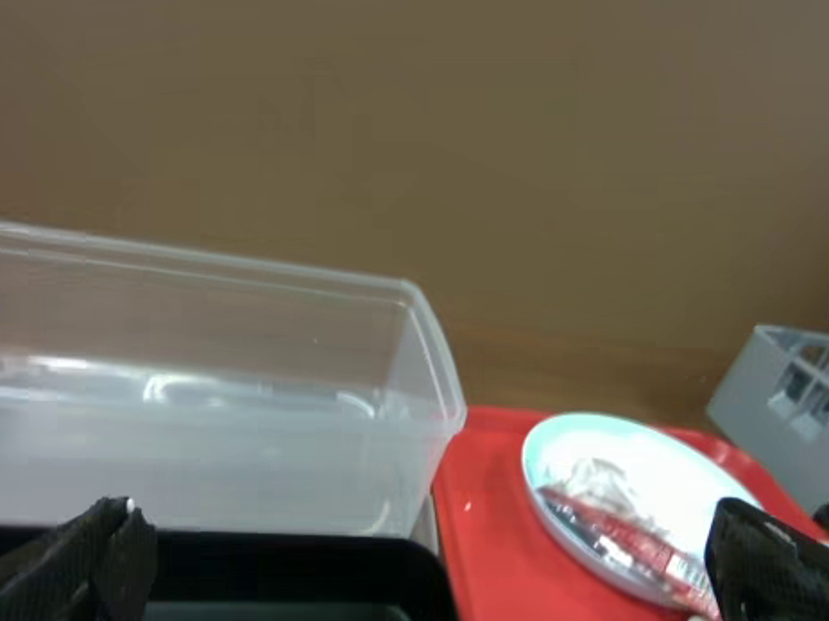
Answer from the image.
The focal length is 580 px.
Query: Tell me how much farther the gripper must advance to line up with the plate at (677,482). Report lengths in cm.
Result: 28.9
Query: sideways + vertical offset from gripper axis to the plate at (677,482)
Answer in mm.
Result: right 197, down 244
